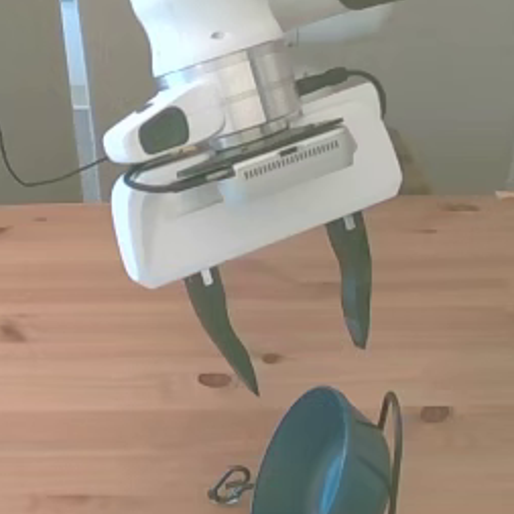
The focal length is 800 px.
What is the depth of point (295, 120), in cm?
52.1
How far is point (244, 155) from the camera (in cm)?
50.2
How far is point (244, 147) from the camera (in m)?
0.501
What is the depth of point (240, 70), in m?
0.479
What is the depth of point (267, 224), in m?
0.524
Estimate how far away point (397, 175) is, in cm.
54.6
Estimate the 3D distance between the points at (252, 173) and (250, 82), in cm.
6.4
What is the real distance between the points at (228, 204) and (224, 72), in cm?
8.5
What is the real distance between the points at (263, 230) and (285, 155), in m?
0.052
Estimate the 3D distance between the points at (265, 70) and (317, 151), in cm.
7.4
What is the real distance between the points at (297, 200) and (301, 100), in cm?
6.8
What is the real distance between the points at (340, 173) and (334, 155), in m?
0.013
